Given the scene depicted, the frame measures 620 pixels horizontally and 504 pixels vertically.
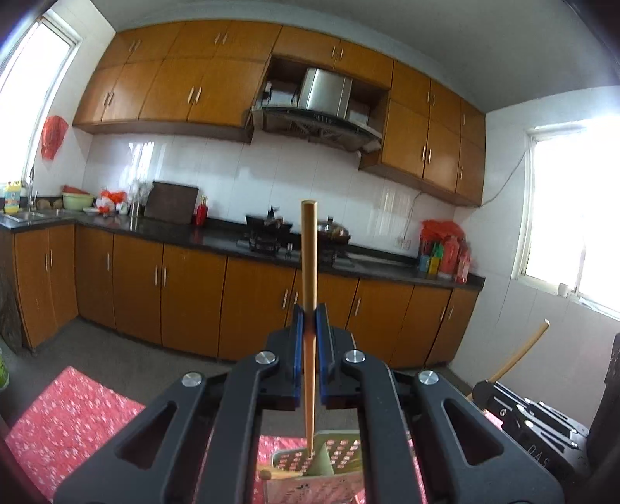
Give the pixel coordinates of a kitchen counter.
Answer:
(217,237)

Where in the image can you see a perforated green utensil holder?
(332, 461)

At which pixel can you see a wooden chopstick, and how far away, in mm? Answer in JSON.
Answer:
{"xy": [309, 256], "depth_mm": 99}

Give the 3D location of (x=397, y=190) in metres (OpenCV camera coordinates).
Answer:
(0.763, -0.539, 1.907)

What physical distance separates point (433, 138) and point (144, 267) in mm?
2156

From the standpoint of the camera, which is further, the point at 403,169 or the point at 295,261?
the point at 403,169

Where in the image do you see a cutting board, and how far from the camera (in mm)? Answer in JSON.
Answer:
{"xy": [171, 202], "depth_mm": 1539}

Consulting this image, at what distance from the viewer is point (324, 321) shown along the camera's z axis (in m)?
0.10

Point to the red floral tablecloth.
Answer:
[70,419]

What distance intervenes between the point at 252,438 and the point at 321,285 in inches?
50.81

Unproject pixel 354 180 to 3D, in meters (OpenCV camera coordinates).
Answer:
(0.365, -0.579, 1.829)

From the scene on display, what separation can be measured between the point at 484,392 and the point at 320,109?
166.5 centimetres

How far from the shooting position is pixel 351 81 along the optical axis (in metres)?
1.39

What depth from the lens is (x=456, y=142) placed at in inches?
60.89

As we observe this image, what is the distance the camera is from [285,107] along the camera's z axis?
121.6 cm

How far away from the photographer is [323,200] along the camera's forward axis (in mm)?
1809

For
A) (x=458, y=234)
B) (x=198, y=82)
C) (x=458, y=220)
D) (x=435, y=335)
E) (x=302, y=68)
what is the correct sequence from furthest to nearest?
(x=458, y=220)
(x=458, y=234)
(x=435, y=335)
(x=302, y=68)
(x=198, y=82)

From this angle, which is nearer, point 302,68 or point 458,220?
point 302,68

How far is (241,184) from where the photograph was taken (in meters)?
1.68

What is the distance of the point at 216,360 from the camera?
1.33 metres

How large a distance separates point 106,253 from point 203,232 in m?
0.68

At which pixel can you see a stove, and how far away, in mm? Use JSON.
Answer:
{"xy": [263, 247], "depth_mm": 1390}

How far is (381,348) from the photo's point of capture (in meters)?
1.49
